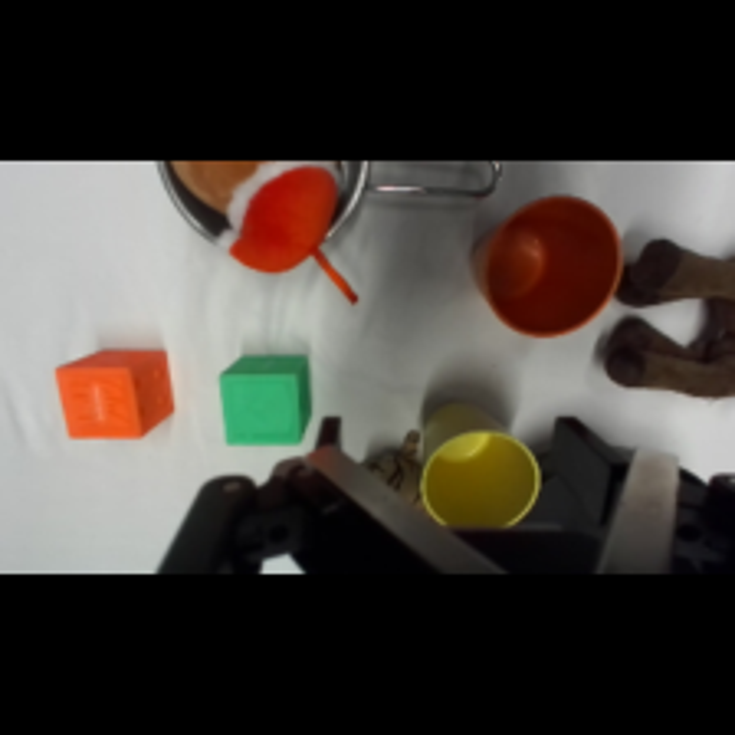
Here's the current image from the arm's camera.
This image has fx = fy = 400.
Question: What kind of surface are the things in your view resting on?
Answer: They are resting on a white, cloth-like surface.

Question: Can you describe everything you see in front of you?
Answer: I see an orange block and a green block on the left, with a metal pan at the top holding a tan item and a red and white item with a thin stem-like piece. On the right are an orange-red cup and part of a brown, soft-looking object with two dark-tipped limbs. A yellow cup is near my gripper's jaws at the bottom, with a small brown patterned object beside it.

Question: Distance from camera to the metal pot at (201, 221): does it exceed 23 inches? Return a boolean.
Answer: false

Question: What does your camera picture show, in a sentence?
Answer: It shows my gripper over a collection of toy-like objects and containers, including coloured blocks, cups and a metal pan.

